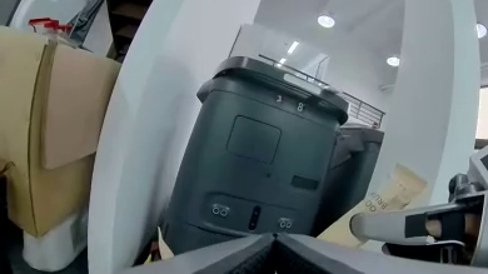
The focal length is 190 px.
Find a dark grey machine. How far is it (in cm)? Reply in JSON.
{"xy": [255, 162], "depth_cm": 59.6}
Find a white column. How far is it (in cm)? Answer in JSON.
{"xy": [189, 29], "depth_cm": 56.9}
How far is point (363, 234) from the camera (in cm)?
16.5
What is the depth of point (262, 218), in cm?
61.2
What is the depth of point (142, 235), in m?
0.688
